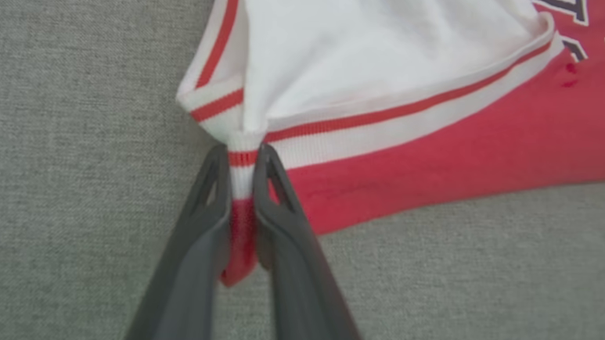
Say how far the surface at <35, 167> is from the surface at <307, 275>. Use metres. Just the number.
0.10

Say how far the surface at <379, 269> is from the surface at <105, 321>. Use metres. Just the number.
0.09

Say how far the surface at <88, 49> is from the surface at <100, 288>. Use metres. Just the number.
0.08

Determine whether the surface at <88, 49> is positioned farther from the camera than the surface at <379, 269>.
nope

